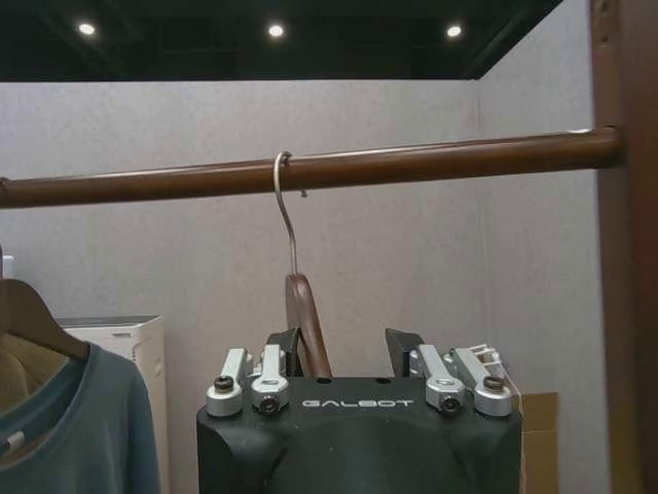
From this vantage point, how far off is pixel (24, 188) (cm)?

It's about 32.6 centimeters away.

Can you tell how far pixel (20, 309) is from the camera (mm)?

That's 378 millimeters.

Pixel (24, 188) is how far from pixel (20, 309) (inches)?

Straight line: 4.9 inches.

